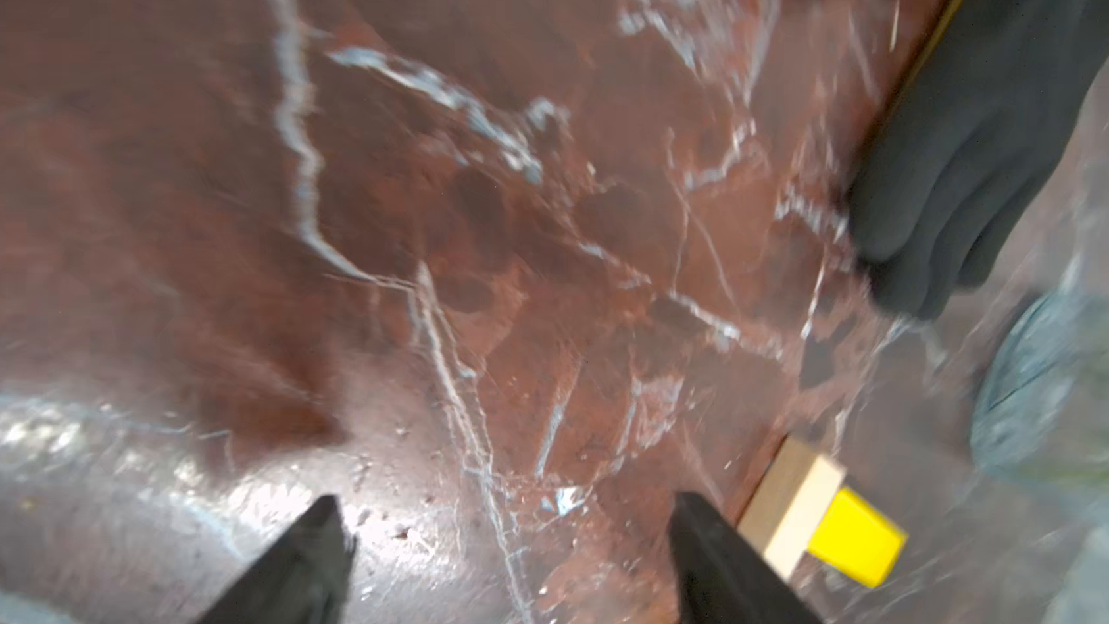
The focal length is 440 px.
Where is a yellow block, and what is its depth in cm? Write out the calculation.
Pixel: (860, 541)
Edges: (840, 571), (876, 511)
Apparent size = sqrt((876 - 840)**2 + (571 - 511)**2) = 70 px
Physical size ~ 3.3 cm
Depth = focal length * physical size / apparent size = 440 * 3.3 / 70 = 20.7 cm
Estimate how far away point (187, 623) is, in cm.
10.5
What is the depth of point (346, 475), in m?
0.113
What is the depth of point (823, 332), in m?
0.191
